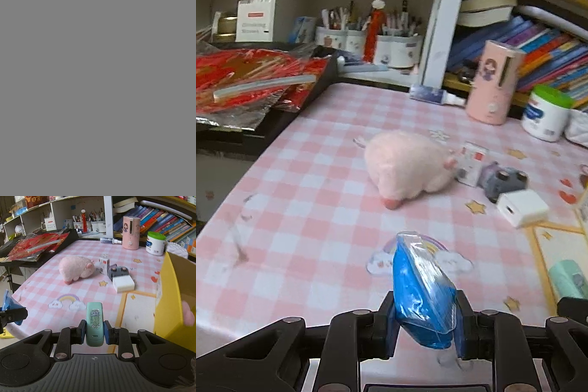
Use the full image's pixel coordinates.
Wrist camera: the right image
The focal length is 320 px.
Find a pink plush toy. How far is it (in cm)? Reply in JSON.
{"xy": [409, 167], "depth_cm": 34.3}
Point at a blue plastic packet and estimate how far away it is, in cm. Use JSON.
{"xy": [421, 290], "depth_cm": 12.5}
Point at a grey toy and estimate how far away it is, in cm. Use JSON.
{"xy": [504, 181], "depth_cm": 40.3}
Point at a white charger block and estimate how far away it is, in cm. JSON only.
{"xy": [523, 208], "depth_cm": 38.3}
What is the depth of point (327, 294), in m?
0.267
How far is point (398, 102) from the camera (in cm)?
61.7
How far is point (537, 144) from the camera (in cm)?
61.0
